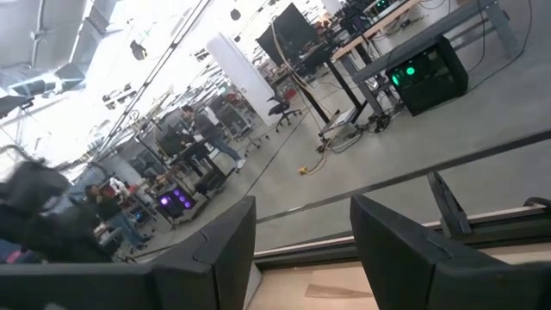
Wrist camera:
Query: What's the depth to pixel x=143, y=30, in feet?
Result: 14 feet or so.
Query: For pixel x=245, y=164 and pixel x=324, y=280, which is farther from the camera?
Result: Pixel x=245, y=164 is the more distant one.
Query: Which has the lower depth value, pixel x=474, y=29 or pixel x=257, y=111?
Result: Closer: pixel x=474, y=29
Query: What's the range from the camera to pixel x=161, y=50, in feet?
Result: 15 feet or so.
Query: the depth at pixel x=214, y=158, in feet?
Result: 15 feet, roughly.
Query: Pixel x=214, y=158 and pixel x=257, y=111: distance, in feet?
Result: Just about 4 feet.
Query: Distance, pixel x=474, y=29 to pixel x=161, y=50, in feet?
Result: Looks like 14 feet.
Query: Distance of pixel x=143, y=30 relative to pixel x=245, y=164, in feet?
Result: Straight line: 9 feet.
